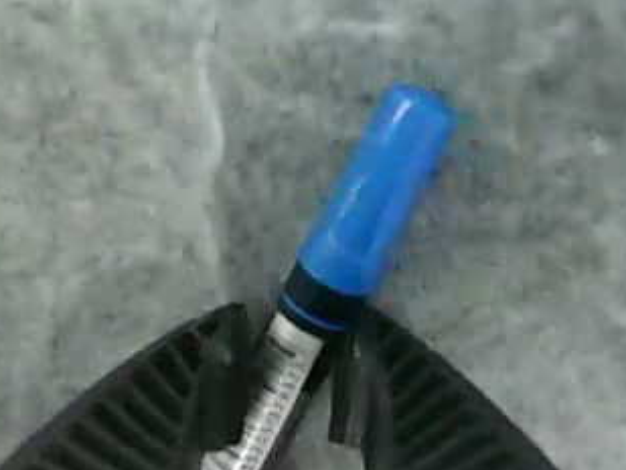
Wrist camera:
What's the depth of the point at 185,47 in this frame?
112 mm.
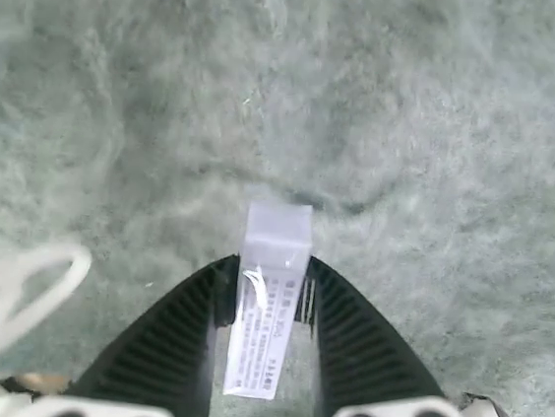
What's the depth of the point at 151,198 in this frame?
195 mm.
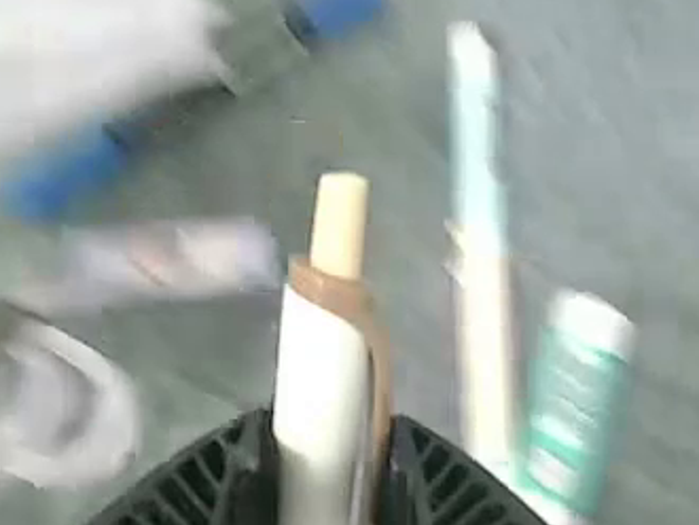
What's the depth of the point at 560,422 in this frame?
291 mm.
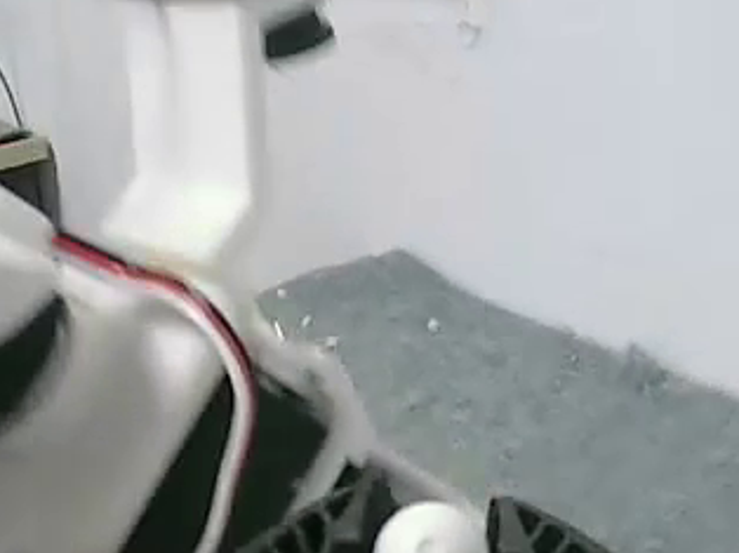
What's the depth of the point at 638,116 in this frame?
623 mm.
